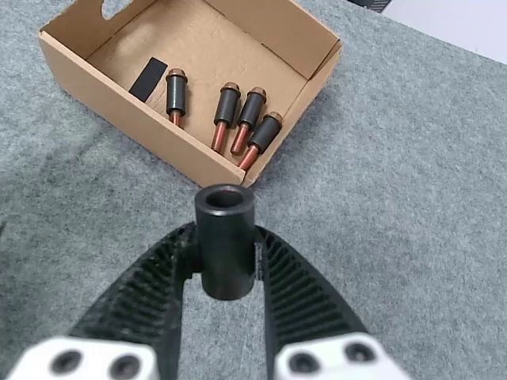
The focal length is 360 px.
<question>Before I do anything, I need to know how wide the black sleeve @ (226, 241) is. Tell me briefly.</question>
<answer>I'd say 20 mm.</answer>
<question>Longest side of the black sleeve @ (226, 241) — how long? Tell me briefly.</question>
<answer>About 43 mm, I think.</answer>
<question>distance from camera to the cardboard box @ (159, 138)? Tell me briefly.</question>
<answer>I'd say 289 mm.</answer>
